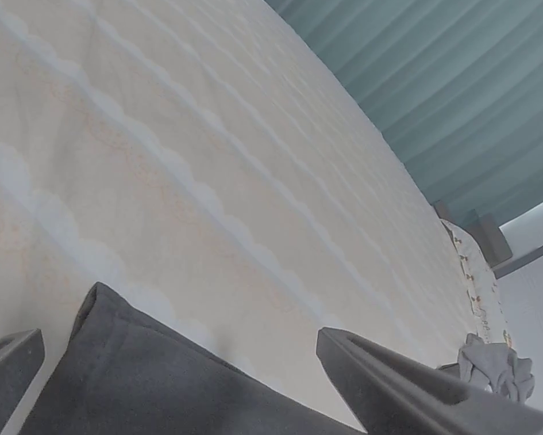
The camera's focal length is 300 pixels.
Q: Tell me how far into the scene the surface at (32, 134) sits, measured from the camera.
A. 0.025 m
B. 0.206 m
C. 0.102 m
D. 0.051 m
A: C.
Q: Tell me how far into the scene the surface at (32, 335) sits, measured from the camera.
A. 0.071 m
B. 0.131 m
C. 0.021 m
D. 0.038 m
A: A.
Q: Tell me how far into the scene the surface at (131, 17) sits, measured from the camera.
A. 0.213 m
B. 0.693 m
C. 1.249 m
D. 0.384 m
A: A.
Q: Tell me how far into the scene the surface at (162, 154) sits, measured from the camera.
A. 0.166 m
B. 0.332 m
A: A.
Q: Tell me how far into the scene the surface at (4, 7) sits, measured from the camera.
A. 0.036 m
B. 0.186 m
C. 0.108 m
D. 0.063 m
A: C.
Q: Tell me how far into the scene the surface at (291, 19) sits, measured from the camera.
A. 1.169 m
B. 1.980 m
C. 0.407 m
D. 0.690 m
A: A.
